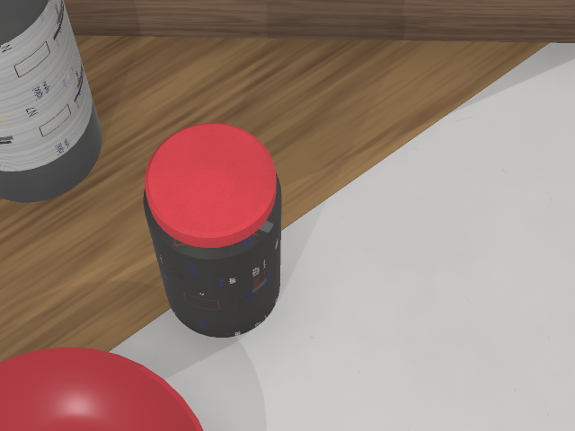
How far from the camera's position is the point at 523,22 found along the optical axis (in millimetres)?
649

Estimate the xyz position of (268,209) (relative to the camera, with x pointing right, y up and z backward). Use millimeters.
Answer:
(-9, 3, -459)

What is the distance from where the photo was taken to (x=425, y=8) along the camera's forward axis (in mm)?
637

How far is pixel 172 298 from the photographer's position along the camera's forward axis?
54.0cm

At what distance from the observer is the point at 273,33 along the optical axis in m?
0.662

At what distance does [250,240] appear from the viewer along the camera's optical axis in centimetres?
46.5

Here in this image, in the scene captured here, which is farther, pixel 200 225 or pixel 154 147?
pixel 154 147

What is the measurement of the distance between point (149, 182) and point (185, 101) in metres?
0.194

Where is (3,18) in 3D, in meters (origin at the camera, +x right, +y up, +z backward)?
(-0.135, 0.094, -0.458)

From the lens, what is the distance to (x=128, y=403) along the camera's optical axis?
20.99 inches

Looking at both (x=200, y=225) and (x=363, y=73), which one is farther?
(x=363, y=73)

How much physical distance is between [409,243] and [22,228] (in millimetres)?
240

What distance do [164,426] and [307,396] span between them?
84mm

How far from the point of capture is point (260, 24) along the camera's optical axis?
65.4cm

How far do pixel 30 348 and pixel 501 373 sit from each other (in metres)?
0.275

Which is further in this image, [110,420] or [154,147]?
[154,147]

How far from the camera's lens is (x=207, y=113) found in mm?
639
